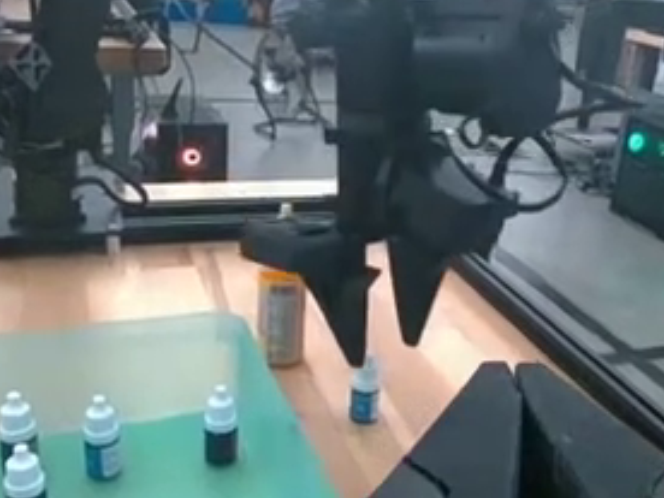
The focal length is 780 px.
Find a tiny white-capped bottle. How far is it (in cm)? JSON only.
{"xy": [99, 427], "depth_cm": 43.7}
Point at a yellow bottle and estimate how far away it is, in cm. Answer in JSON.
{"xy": [277, 294], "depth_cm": 56.6}
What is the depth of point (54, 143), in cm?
67.5
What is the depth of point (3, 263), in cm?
68.8
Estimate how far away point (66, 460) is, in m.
0.461
